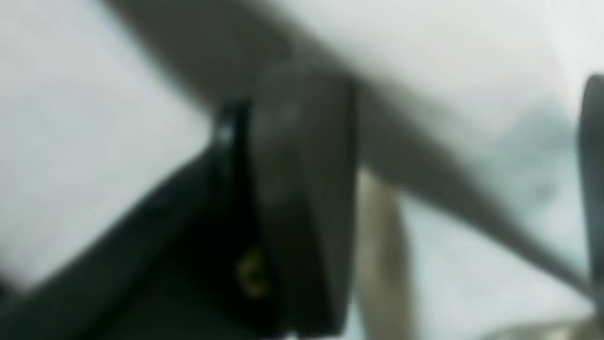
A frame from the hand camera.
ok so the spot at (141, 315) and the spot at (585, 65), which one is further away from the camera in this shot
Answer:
the spot at (585, 65)
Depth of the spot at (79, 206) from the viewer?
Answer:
17.4 cm
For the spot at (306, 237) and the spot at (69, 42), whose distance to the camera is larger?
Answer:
the spot at (69, 42)
